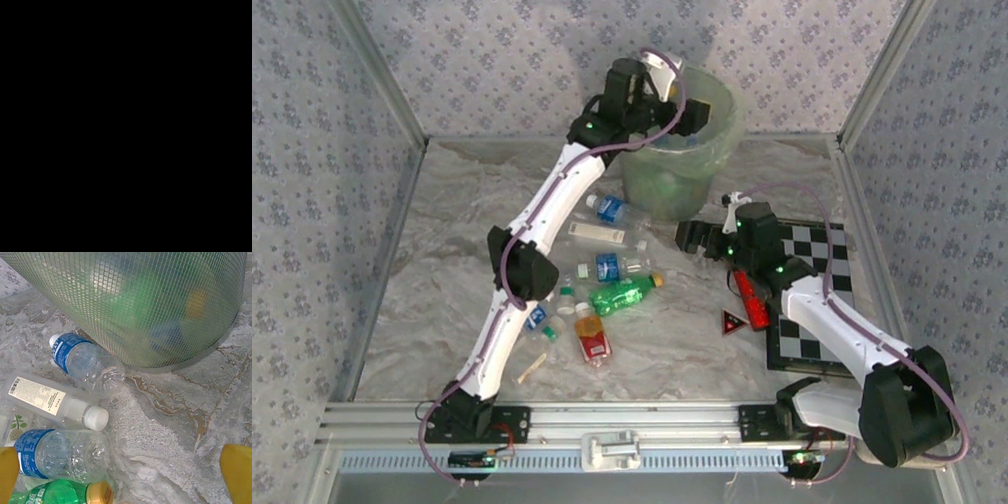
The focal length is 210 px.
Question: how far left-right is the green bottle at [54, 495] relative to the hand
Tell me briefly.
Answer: 7.2 centimetres left, approximately.

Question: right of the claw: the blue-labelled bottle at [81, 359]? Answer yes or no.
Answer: no

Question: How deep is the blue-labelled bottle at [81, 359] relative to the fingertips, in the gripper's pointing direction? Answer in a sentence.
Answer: It's 20.5 centimetres.

